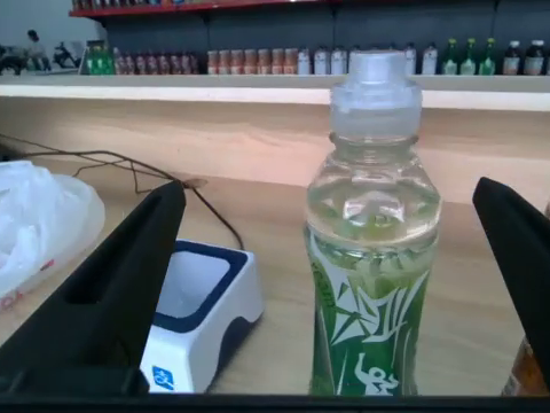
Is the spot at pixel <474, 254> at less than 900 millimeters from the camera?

yes

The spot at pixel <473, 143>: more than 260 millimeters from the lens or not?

yes

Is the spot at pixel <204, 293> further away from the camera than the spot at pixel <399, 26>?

no

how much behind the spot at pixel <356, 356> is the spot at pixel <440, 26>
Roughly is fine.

1600 millimeters

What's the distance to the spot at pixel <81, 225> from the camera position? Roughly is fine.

466 millimeters

